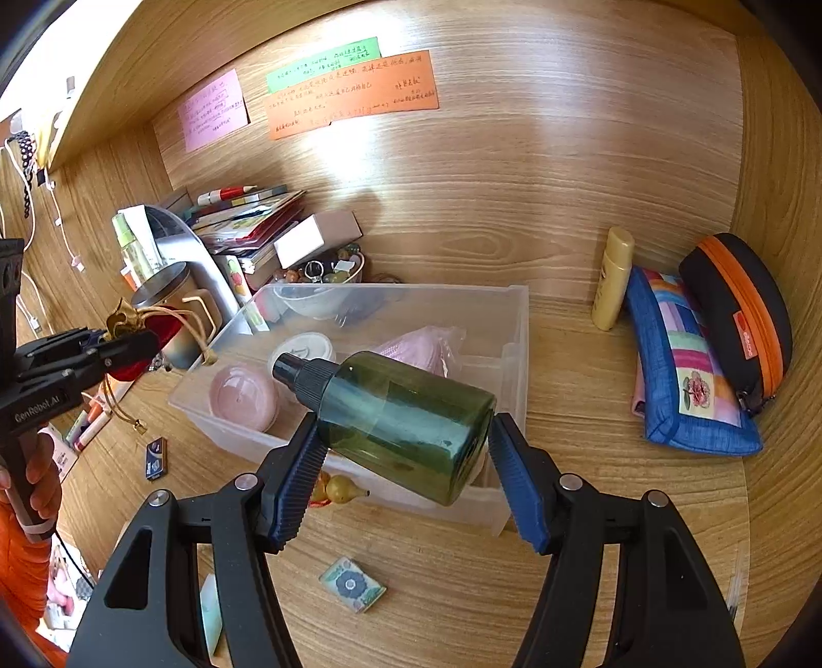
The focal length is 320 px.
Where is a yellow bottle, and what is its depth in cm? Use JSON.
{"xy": [617, 256], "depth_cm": 23.0}
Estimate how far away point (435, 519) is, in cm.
18.8
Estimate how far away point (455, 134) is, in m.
0.26
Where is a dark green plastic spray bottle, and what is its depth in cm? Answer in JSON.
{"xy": [415, 427], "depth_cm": 9.6}
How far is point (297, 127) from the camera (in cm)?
29.2
